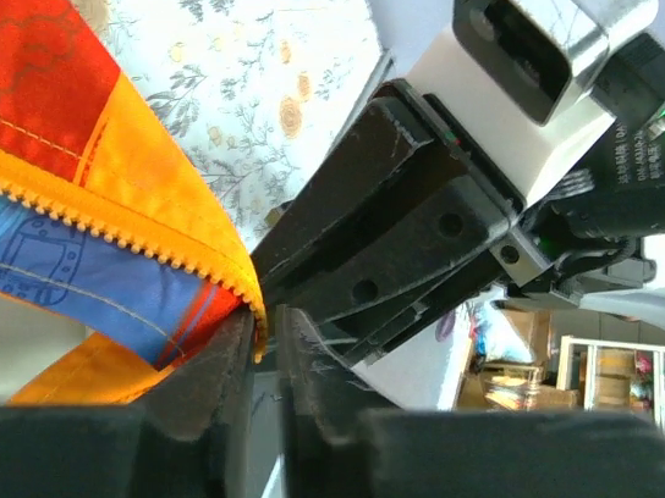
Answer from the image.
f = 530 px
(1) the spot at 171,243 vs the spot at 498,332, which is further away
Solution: The spot at 498,332 is the farther one.
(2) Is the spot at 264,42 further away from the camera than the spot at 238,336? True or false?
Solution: true
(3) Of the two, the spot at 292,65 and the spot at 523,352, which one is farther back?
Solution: The spot at 523,352 is further away.
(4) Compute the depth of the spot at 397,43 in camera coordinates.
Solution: About 65.4 cm from the camera.
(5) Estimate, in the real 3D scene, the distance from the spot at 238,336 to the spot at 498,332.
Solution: Looks like 384.2 cm.
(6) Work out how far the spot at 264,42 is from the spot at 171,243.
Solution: About 34.3 cm.
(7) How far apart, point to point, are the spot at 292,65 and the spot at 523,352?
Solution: Just about 360.5 cm.
